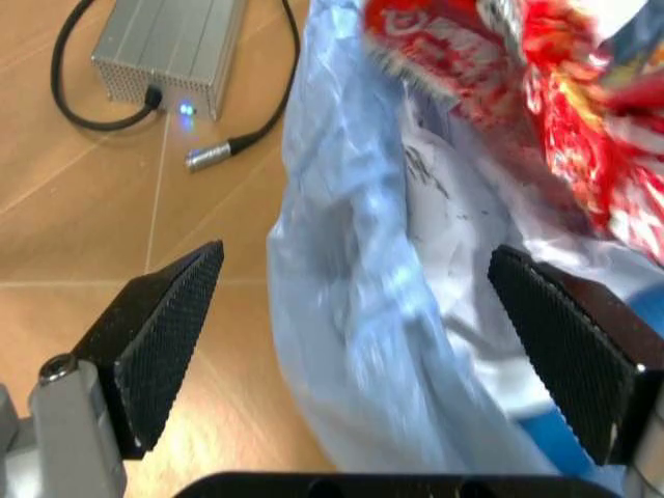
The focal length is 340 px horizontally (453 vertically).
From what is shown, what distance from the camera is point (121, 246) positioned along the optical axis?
345 millimetres

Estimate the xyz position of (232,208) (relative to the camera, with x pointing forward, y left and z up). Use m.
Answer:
(0.382, 0.109, 0.036)

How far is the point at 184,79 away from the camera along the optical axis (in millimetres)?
384

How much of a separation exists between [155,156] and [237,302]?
17.1 centimetres

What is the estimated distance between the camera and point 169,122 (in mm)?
408

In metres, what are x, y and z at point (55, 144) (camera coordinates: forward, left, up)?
(0.373, 0.306, 0.089)

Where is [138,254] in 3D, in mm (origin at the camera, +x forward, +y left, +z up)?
(345, 196, -3)

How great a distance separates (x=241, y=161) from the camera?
406mm

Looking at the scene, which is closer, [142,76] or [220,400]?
[220,400]

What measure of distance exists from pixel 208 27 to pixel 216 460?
1.216ft

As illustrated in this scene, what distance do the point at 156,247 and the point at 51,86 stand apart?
209 mm

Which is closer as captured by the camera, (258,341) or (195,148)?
(258,341)

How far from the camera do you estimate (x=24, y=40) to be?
41.5 cm

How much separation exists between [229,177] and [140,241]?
108 millimetres

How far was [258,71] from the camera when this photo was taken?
0.462 metres

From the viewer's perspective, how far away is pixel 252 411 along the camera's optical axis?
1.003ft

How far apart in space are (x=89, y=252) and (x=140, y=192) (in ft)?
0.224

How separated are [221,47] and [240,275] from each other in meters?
0.218

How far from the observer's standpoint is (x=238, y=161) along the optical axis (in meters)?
0.406

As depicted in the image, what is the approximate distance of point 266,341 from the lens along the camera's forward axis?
329 millimetres
